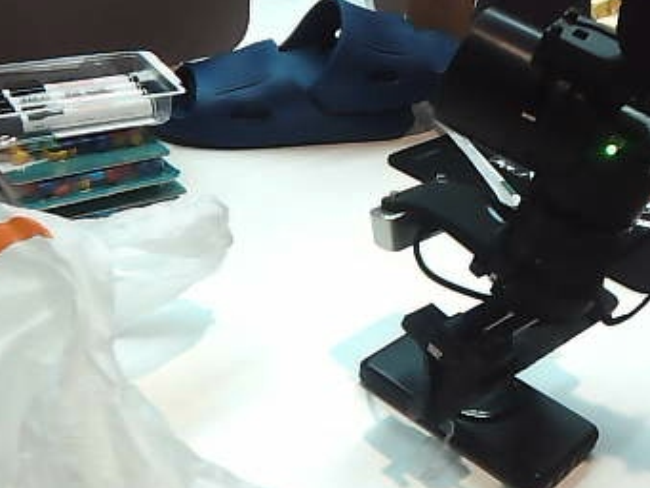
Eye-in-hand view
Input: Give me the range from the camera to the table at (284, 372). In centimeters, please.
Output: Approx. 55.5 centimeters
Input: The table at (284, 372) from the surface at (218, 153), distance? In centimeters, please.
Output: Approx. 32.1 centimeters
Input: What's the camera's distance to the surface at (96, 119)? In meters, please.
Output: Approx. 0.705 meters
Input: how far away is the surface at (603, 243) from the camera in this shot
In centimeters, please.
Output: Approx. 42.8 centimeters
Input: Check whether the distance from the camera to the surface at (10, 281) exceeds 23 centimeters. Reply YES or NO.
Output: YES
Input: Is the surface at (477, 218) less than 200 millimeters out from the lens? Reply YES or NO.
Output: NO
